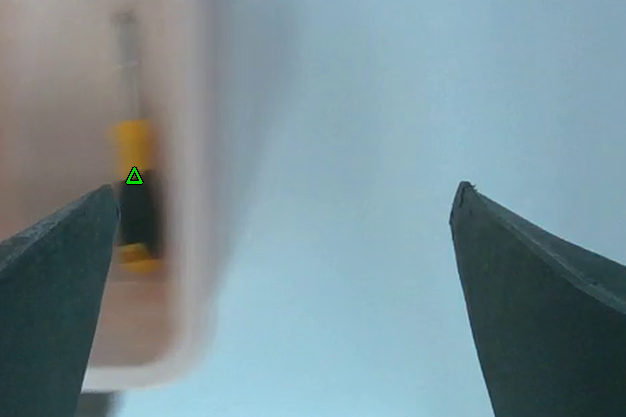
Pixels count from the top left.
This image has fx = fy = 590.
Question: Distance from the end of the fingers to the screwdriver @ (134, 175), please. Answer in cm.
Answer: 28.0 cm

